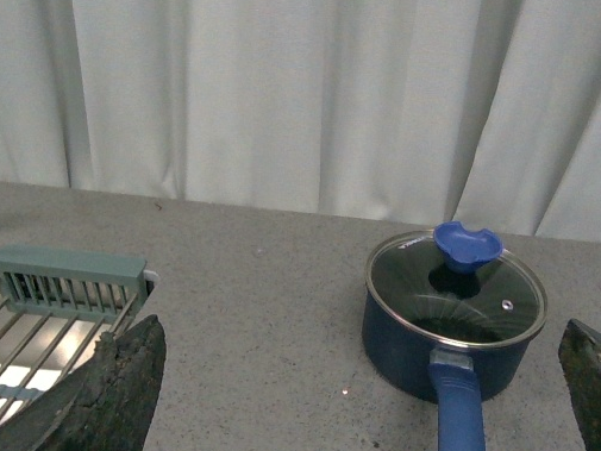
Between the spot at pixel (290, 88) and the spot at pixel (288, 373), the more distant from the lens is the spot at pixel (290, 88).
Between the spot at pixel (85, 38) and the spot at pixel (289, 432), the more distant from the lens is the spot at pixel (85, 38).
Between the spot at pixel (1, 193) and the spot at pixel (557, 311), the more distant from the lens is the spot at pixel (1, 193).
